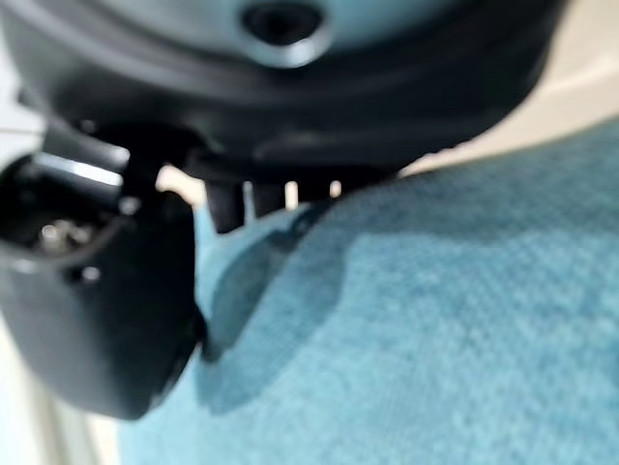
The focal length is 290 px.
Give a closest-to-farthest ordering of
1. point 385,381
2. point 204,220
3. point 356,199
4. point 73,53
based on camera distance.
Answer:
point 73,53, point 385,381, point 356,199, point 204,220

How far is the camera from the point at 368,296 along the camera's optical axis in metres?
0.069

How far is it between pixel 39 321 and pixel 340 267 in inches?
2.66

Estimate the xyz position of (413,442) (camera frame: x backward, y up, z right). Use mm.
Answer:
(-55, -37, 20)

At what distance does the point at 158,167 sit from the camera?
0.220 feet

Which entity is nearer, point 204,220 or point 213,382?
point 213,382

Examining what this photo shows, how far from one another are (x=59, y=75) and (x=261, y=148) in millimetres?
34

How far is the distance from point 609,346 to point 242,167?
93mm

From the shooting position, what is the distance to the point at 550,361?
66 millimetres

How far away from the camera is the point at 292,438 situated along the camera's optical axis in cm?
7.0

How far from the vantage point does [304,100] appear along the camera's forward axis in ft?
0.158

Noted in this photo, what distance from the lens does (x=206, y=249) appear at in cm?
11.6

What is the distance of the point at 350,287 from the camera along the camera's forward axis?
7.3 centimetres

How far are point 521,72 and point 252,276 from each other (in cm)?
8.1

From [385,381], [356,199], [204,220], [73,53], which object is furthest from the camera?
[204,220]

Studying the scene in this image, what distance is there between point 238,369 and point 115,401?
0.105 feet

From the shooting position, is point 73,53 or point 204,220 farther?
point 204,220

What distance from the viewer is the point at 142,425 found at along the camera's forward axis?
11.2cm

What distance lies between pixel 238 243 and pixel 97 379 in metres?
0.054

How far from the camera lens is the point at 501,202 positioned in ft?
0.203

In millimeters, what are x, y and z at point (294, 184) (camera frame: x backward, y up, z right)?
(-90, 18, -4)

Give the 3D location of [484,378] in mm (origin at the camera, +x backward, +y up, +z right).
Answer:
(-57, -27, 35)

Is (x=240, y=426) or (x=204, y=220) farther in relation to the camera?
(x=204, y=220)
